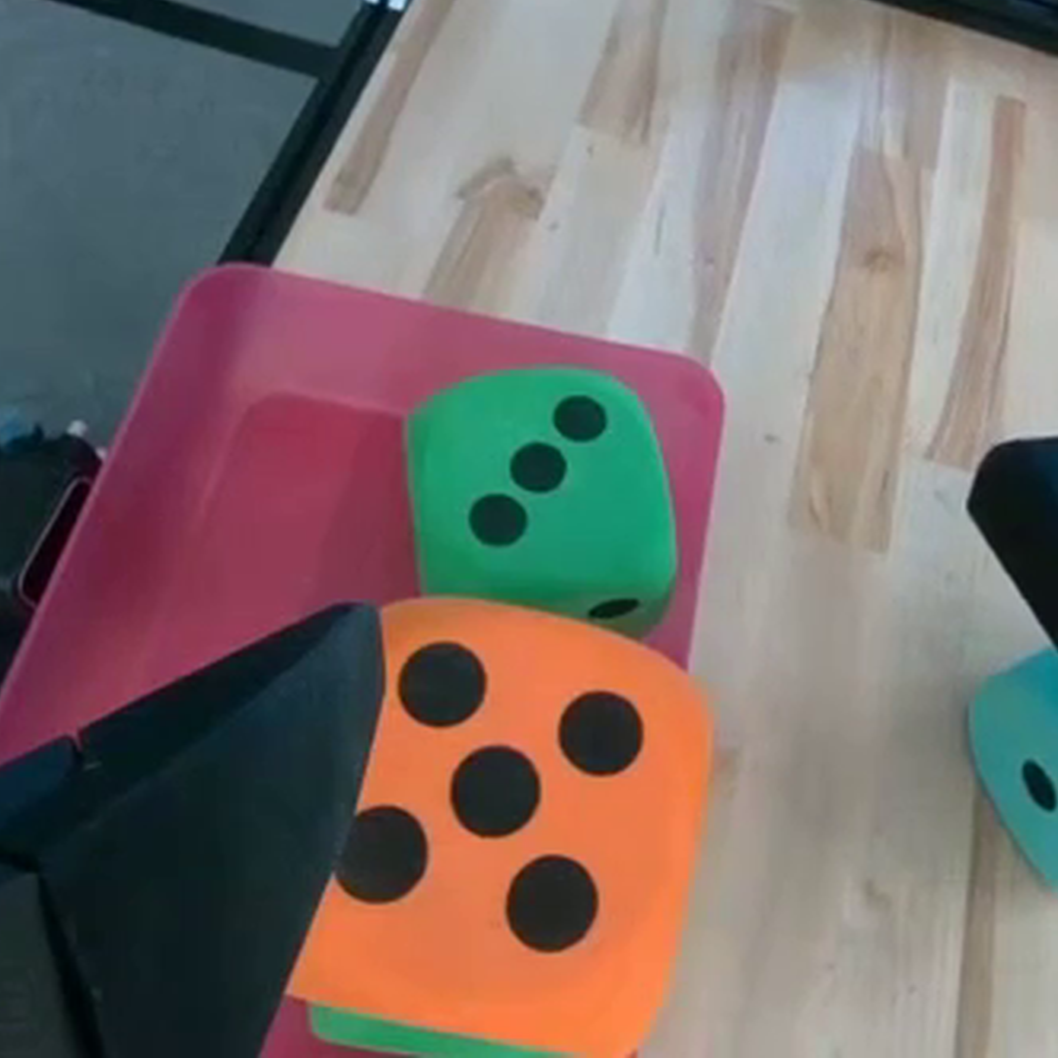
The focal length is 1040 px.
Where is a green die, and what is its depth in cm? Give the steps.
Position in the image: (536, 470)
Edges: (412, 501), (667, 501)
Size in the image = 667 - 412 = 255 px
Real size ~ 7.6 cm
Depth = focal length * real size / size in the image = 1040 * 7.6 / 255 = 31.0 cm
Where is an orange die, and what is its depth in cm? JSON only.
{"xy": [492, 935], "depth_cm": 18.6}
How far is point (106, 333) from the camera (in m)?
1.30
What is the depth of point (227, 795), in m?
0.08
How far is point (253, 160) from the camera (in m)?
1.46
